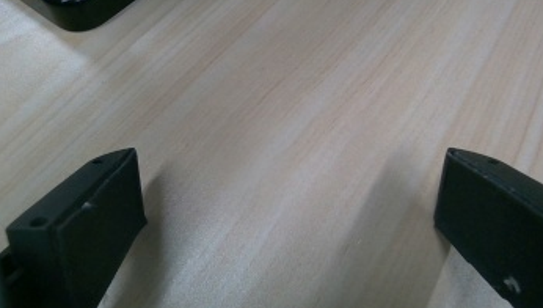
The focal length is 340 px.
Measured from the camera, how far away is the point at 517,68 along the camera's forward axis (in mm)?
131

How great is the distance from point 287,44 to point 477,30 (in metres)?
0.078

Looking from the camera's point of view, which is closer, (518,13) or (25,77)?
(25,77)

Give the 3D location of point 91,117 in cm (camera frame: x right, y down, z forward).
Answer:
(-6.2, -1.3, 11.3)

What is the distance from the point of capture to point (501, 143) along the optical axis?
0.380 ft

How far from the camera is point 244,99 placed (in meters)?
0.119

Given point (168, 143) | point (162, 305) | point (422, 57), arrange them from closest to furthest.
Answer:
point (162, 305), point (168, 143), point (422, 57)

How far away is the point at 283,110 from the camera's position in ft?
0.386

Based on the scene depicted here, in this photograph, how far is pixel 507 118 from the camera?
0.394ft

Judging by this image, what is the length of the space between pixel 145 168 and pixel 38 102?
48mm

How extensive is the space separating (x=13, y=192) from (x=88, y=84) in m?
0.043

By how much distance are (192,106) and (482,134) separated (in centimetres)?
9.9

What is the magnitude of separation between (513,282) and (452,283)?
0.029 metres

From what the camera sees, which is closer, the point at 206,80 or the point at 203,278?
the point at 203,278

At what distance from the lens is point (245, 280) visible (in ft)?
0.306

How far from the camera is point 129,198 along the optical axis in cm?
8.0

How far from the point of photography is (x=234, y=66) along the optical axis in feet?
0.410

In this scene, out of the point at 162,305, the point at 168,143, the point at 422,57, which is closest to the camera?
the point at 162,305

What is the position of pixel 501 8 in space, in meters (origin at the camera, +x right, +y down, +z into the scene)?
(0.097, -0.061, 0.145)

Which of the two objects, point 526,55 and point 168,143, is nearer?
point 168,143

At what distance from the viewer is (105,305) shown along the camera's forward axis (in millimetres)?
89

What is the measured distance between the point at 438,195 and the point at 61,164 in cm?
11.1

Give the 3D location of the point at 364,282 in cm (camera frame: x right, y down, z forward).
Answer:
(2.5, 3.5, 9.5)
